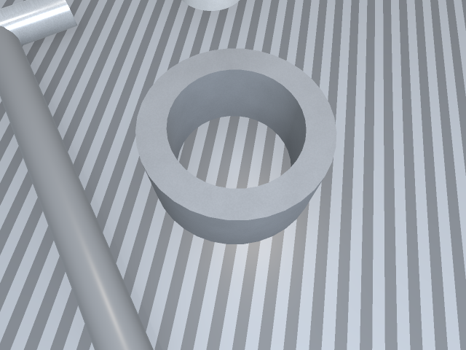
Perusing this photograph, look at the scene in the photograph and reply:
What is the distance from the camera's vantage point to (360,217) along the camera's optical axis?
222 mm

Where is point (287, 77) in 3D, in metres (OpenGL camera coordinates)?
(0.032, 0.057, -0.207)

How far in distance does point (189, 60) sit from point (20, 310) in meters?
0.171

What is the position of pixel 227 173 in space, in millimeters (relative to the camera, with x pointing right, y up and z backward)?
(-4, 1, -233)

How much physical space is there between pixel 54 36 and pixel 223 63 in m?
0.159

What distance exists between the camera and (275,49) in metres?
0.279

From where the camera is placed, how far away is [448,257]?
21.3cm

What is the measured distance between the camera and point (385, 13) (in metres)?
0.299

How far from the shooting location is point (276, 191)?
0.176 meters

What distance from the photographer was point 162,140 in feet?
0.614

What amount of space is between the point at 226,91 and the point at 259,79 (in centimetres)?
2.5

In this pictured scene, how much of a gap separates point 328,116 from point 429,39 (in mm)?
161

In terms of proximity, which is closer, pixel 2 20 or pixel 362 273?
pixel 362 273

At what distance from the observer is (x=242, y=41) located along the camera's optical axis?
282 mm

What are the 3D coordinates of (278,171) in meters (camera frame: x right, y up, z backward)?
(0.030, 0.002, -0.234)

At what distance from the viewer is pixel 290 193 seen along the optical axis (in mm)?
176

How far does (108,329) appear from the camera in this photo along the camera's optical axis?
0.169 metres

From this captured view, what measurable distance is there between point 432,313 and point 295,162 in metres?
0.117

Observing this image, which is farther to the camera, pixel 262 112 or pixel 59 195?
pixel 262 112

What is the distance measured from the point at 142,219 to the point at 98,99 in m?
0.098
